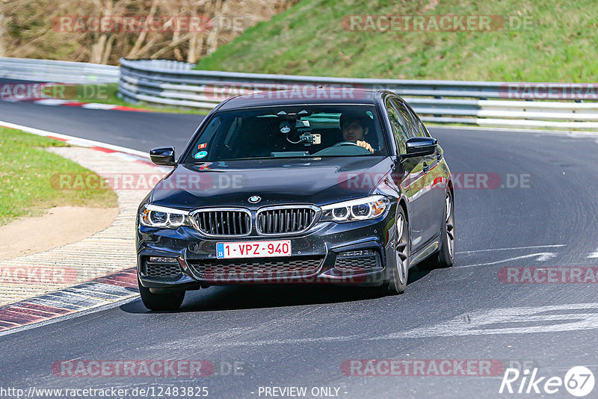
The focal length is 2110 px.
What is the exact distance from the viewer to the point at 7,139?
42.9m

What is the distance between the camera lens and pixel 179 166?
58.6ft

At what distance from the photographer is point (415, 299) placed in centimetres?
1628

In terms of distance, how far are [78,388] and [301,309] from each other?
418cm

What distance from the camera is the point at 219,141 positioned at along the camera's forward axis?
1831cm

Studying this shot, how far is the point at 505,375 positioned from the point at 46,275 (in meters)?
9.31

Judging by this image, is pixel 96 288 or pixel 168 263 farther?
pixel 96 288

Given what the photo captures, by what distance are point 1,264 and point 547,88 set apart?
2769 cm

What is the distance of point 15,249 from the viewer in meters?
23.6

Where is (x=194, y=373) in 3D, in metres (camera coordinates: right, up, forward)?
(-0.60, -1.01, 12.26)

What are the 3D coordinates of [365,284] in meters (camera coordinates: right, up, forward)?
(0.49, -0.63, 15.73)

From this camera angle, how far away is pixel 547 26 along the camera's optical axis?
213ft

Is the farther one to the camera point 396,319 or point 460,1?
point 460,1

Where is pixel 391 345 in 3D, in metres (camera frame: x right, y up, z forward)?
(0.58, -0.91, 13.19)

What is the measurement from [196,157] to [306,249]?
3.12 m

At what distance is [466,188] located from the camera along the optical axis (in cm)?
3087

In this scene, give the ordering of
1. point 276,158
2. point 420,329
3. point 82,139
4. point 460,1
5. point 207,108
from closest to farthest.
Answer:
point 420,329, point 276,158, point 82,139, point 207,108, point 460,1

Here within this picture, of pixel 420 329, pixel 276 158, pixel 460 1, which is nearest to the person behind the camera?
pixel 420 329

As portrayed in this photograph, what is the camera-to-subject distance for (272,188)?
51.5ft

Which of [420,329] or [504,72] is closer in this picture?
[420,329]

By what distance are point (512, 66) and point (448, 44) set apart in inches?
221

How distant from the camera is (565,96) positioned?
4694 cm

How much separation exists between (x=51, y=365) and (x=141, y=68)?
4866 cm
